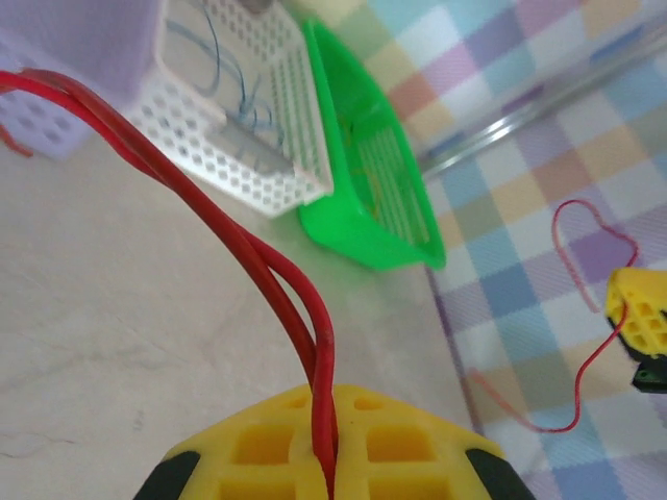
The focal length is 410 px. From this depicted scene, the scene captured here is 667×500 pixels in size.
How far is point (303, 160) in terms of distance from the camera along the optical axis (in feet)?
1.533

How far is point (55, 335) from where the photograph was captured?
0.235 m

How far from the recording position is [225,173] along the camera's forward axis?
385 mm

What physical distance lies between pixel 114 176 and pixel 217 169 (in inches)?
3.59

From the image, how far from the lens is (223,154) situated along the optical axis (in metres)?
0.360

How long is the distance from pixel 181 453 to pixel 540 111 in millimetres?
965

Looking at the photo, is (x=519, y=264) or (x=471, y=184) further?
(x=471, y=184)

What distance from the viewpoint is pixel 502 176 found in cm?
87.2

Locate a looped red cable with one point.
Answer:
(245, 245)

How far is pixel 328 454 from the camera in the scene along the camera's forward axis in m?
0.063

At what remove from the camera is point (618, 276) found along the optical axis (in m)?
0.298

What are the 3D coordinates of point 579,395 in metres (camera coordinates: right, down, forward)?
(0.420, 0.239, 0.673)

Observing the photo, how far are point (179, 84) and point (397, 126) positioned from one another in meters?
0.508

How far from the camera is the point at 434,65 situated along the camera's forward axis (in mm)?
733

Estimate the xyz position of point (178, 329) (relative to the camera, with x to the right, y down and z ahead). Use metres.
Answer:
(-0.111, 0.058, 0.304)

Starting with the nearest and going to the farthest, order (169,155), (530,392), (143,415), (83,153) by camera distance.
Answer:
(143,415)
(83,153)
(169,155)
(530,392)

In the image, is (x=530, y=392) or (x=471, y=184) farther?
(x=471, y=184)

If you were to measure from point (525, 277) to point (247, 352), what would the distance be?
2.053 feet
